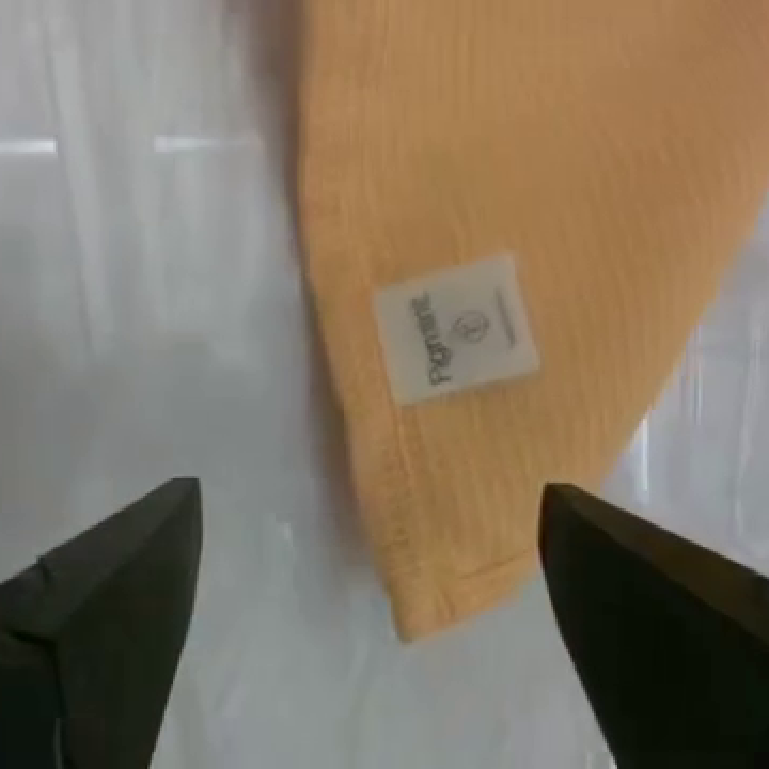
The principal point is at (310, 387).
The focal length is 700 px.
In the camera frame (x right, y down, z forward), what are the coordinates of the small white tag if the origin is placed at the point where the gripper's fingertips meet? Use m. (0.019, -0.038, 0.045)
